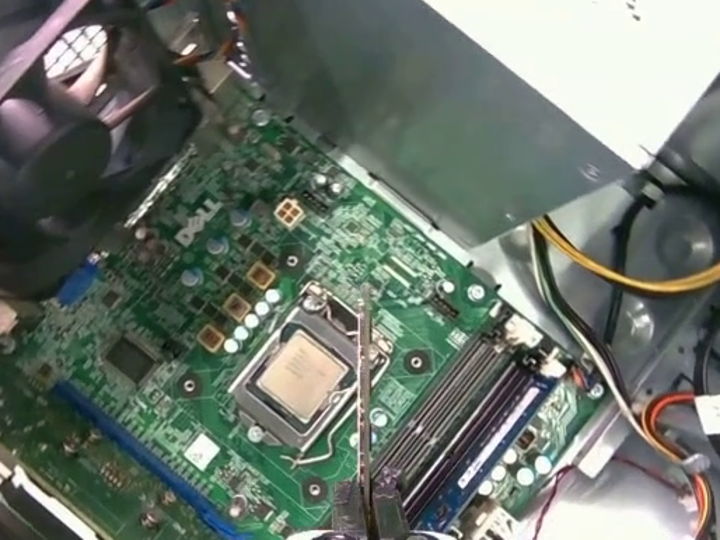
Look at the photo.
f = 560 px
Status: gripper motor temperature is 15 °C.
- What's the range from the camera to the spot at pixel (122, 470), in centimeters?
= 21.9
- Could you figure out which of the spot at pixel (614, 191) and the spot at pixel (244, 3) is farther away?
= spot at pixel (614, 191)
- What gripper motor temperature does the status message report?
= The status message reports a gripper motor temperature of 15 °C.
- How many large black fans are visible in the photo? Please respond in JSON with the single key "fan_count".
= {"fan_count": 1}
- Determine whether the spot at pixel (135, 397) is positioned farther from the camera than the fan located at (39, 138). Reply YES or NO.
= YES
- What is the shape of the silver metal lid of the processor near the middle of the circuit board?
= The metal lid of the processor is approximately square.
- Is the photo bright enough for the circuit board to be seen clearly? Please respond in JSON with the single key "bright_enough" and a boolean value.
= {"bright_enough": true}
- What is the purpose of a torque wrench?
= A torque wrench is used to tighten a fastener to a specified torque.
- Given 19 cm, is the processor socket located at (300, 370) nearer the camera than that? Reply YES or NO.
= NO
